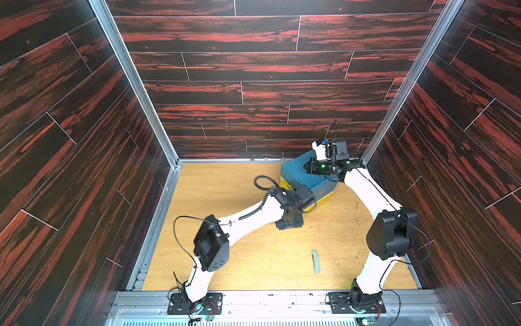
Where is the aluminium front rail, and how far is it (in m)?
(414, 306), 0.754 m
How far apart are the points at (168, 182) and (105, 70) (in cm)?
62.1
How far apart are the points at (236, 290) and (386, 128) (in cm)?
107.2
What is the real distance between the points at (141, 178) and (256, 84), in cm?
69.3
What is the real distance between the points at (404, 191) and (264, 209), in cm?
74.9
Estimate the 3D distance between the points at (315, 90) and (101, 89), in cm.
84.2
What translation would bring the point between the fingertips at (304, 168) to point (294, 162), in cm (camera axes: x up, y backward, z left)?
2.5, -1.5, 4.1
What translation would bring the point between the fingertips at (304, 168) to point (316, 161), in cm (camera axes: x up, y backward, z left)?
2.0, 10.1, -2.8
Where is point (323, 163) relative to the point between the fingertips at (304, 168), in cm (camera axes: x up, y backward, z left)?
1.0, 12.9, -4.8
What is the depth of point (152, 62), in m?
0.819
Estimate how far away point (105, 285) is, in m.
0.715
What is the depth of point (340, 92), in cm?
92.0
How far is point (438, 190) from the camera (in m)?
0.744
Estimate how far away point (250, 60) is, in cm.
80.2
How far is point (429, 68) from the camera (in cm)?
79.3
